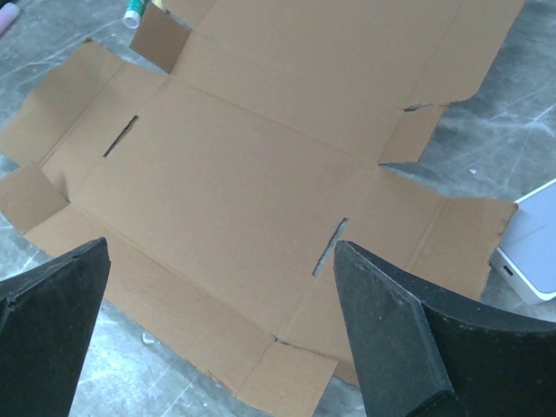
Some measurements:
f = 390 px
Prompt: what sideways move puts the gripper in line with the cardboard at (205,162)? In cm, please.
Response: 2.6 centimeters to the left

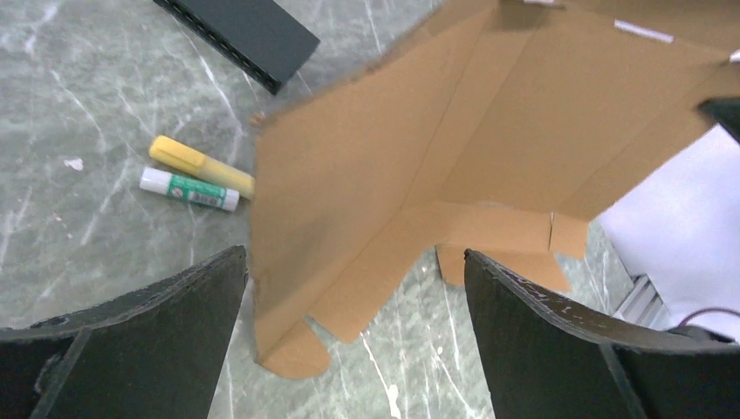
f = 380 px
Prompt: what sideways move puts the gripper in line with the yellow marker? In cm, please.
Response: 17.1 centimeters to the left

